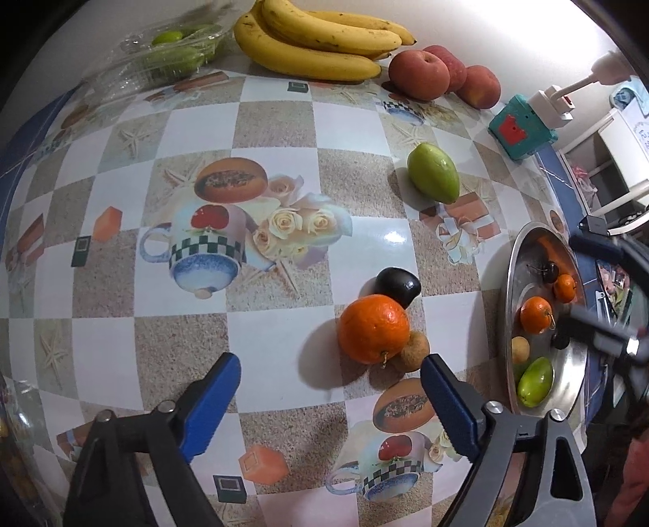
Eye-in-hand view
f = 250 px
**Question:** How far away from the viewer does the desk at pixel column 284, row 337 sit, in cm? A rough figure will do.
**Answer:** 15 cm

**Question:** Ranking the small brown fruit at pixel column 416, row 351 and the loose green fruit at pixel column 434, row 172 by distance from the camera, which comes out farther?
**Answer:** the loose green fruit

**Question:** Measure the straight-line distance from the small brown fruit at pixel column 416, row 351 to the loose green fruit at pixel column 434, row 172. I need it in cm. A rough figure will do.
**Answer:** 13 cm

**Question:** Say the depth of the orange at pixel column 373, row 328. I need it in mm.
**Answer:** 123 mm

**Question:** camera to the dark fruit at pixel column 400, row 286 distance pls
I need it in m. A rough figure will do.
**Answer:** 0.15 m

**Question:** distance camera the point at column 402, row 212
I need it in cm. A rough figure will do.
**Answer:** 18 cm

